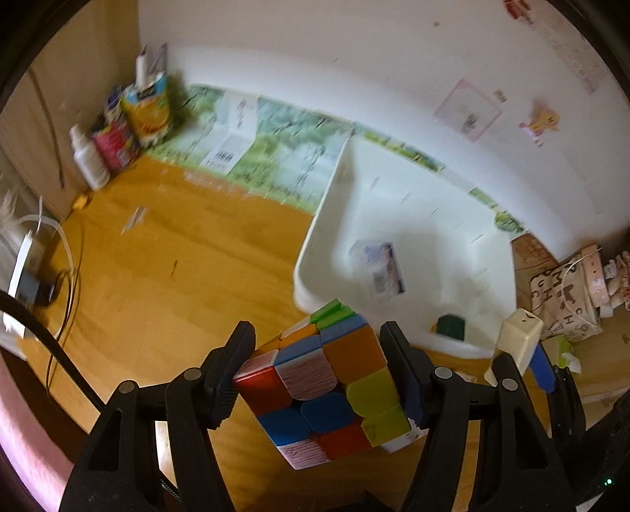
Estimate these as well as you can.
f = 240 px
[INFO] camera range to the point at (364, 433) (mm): 74
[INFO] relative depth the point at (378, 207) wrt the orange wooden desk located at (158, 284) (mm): 116
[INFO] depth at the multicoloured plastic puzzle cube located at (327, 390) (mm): 76
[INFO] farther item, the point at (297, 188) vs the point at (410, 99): point at (297, 188)
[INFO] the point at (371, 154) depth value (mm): 324
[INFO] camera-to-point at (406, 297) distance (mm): 324
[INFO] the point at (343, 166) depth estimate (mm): 341
